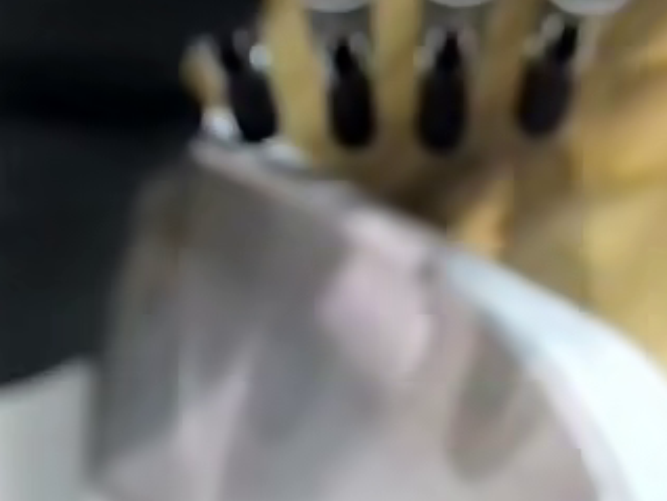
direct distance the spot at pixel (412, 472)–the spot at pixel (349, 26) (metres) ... 0.100
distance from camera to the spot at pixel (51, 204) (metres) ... 0.068
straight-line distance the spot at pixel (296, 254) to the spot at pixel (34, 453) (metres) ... 0.080
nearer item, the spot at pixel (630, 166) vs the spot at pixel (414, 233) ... spot at pixel (414, 233)
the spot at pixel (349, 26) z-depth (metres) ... 0.125
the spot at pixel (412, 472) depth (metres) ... 0.154
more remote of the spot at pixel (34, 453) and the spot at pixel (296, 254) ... spot at pixel (296, 254)
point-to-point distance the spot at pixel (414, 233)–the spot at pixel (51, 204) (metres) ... 0.083
